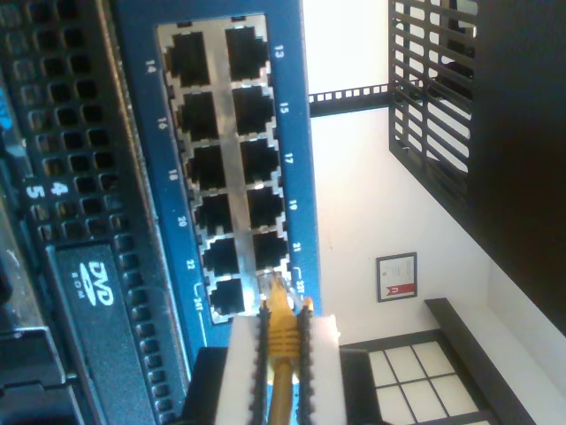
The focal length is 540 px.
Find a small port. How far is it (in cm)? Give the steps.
Pixel: (246, 49)
Endpoints: (245, 28), (251, 78)
Span in the image = sqrt((251 - 245)^2 + (78 - 28)^2) = 50 px
Actual span ≈ 1.2 cm
Depth = focal length * actual span / span in the image = 540 * 1.2 / 50 = 13.0 cm
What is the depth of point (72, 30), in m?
0.116
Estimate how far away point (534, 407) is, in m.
3.148
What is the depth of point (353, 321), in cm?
397.6
